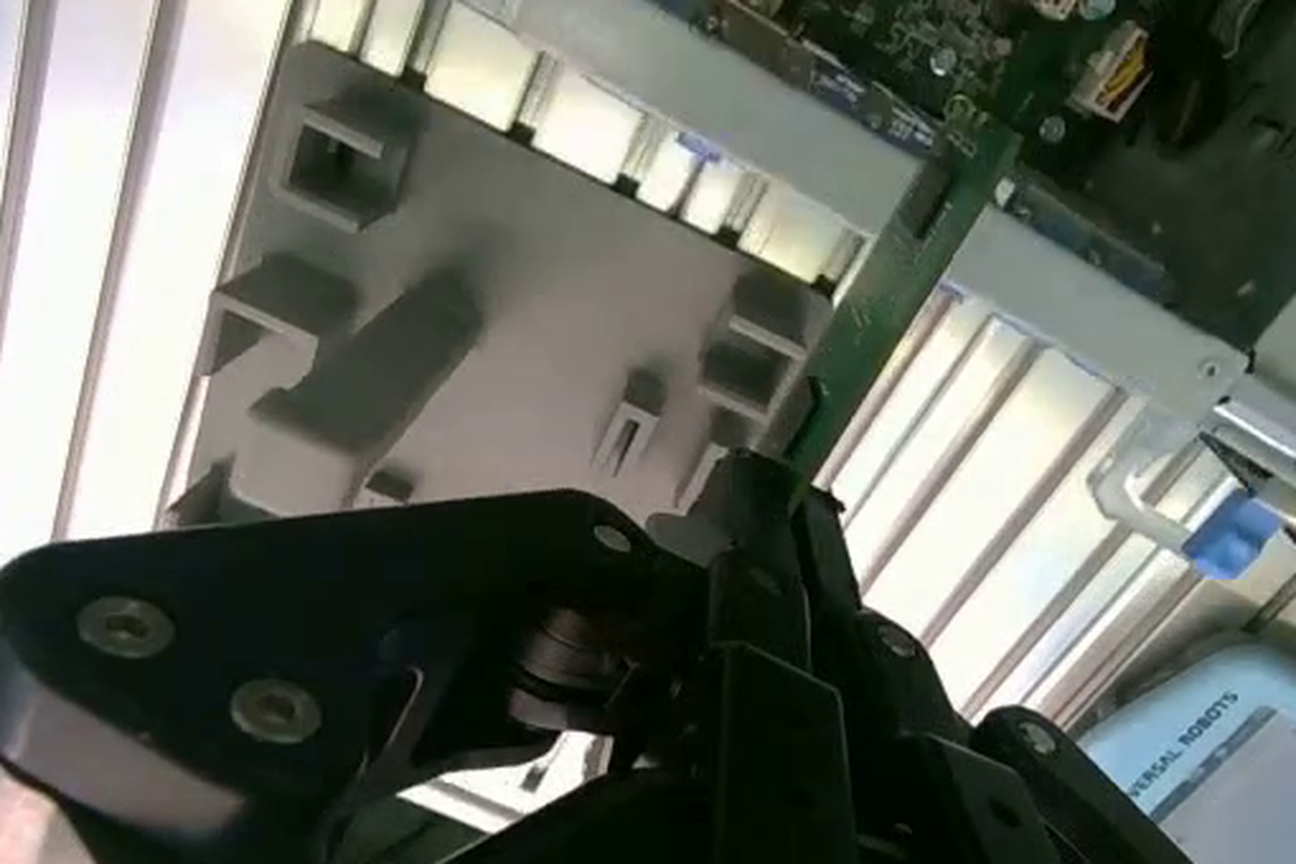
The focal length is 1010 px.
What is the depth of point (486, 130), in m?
0.34
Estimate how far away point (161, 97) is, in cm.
34.3
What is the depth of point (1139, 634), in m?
0.44
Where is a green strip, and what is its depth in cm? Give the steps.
Position in the image: (908, 260)
Edge pixels: (795, 438), (996, 123)
Span in the image = √((996 − 795)² + (438 − 123)²) = 374 px
Actual span ≈ 5.8 cm
Depth = focal length × actual span / span in the image = 1010 × 5.8 / 374 = 15.7 cm
